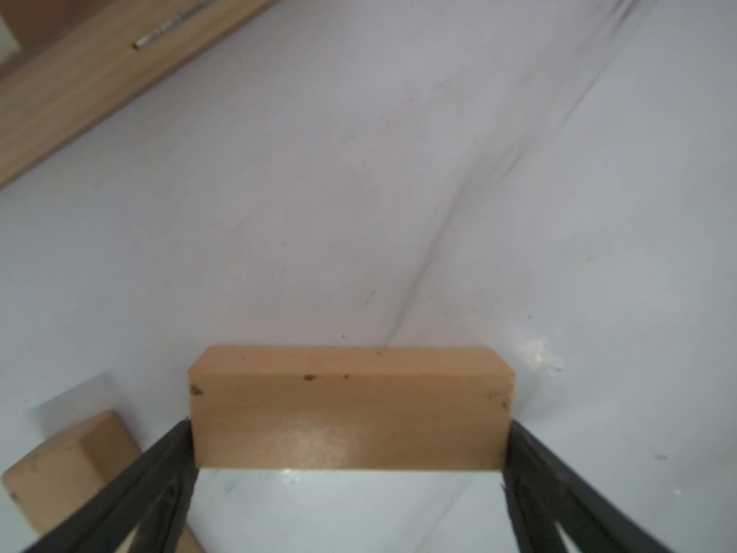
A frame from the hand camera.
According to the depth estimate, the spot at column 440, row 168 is 89 millimeters from the camera.
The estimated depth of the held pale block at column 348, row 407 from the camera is 80 millimeters.
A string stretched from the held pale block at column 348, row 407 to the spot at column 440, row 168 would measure 66 millimeters.
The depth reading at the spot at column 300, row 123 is 84 millimeters.
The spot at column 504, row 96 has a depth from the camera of 87 millimeters.
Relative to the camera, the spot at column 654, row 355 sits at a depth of 104 millimeters.
